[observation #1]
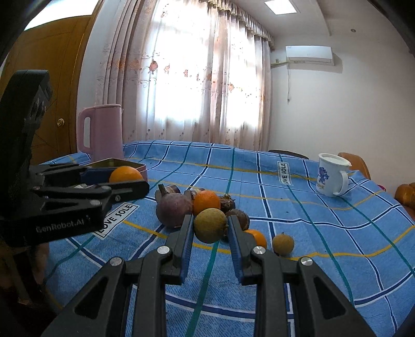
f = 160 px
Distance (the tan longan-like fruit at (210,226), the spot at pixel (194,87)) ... 60.7 in
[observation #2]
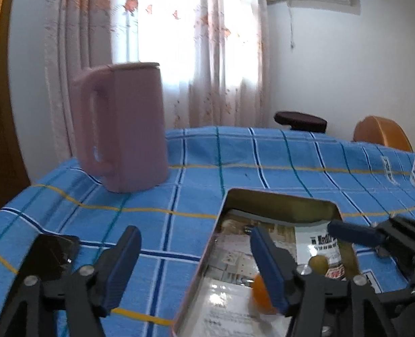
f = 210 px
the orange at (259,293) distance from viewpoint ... 5.5 in
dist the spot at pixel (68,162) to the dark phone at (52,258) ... 10.2 in
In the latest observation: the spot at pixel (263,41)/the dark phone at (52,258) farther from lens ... the spot at pixel (263,41)
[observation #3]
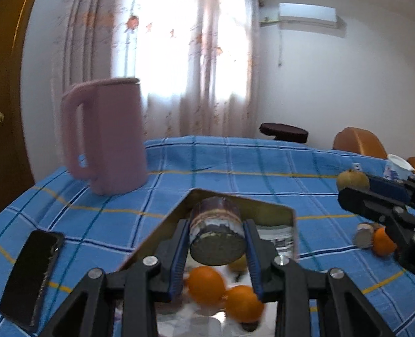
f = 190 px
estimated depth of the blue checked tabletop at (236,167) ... 16.7 in
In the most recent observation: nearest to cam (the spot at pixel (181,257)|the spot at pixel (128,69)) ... the spot at pixel (181,257)
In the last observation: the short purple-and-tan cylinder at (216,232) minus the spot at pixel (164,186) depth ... -10.5 in
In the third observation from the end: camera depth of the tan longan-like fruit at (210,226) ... 4.2 in
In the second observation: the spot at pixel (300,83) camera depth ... 87.8 in
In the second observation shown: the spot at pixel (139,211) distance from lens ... 10.9 in
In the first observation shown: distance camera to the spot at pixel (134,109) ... 40.2 in
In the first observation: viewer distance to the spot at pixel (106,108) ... 16.8 in
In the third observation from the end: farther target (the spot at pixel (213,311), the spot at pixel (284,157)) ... the spot at pixel (284,157)
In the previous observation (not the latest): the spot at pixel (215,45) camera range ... 53.6 in
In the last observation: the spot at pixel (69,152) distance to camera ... 9.2 in
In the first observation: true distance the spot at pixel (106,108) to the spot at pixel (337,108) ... 103.5 in
